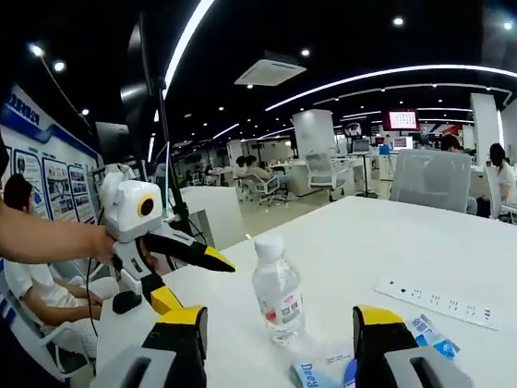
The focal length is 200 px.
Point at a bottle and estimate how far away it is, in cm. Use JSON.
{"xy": [274, 280], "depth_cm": 22.8}
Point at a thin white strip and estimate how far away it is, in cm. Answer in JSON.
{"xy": [387, 72], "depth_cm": 264.0}
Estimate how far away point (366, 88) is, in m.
3.865
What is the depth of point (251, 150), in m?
5.063
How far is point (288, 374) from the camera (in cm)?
21.5
